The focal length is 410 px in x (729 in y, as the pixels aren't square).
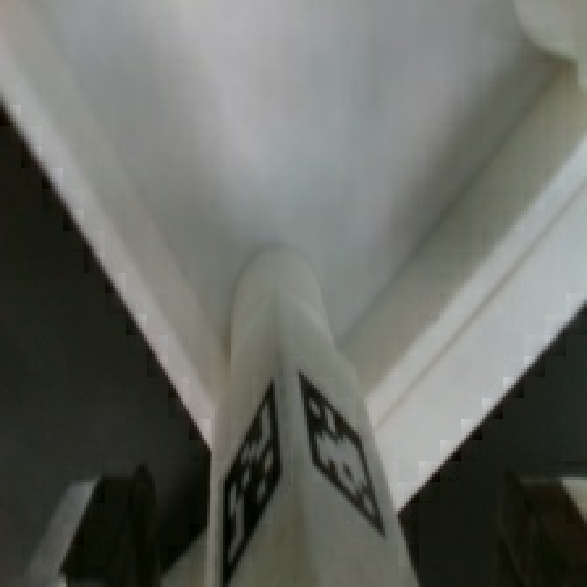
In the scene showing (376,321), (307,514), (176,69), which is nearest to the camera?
(307,514)

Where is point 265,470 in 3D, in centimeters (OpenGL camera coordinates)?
(-0.6, -1.9, -7.5)

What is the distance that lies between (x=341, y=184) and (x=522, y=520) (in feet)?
0.278

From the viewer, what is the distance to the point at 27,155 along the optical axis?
0.130 m

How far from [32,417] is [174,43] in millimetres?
92

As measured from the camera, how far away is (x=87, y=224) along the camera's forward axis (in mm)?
113

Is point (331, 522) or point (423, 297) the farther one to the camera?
point (423, 297)

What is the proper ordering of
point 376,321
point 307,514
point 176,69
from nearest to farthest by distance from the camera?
point 307,514 < point 176,69 < point 376,321

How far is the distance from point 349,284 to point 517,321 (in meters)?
0.055

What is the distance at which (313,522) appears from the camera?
70 mm

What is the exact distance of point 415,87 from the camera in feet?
0.456

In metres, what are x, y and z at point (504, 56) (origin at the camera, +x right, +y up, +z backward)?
(0.070, 0.044, -0.140)

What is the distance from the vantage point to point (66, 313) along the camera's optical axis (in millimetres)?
142

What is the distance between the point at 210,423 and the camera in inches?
4.97

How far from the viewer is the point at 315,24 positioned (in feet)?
0.429

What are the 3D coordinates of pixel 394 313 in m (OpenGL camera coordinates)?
(0.034, -0.005, -0.147)

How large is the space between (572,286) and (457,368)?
0.039m

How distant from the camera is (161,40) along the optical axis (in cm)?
12.6

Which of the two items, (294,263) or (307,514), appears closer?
(307,514)

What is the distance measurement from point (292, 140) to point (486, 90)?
67mm

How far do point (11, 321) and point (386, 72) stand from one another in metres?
0.135

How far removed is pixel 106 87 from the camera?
0.127m
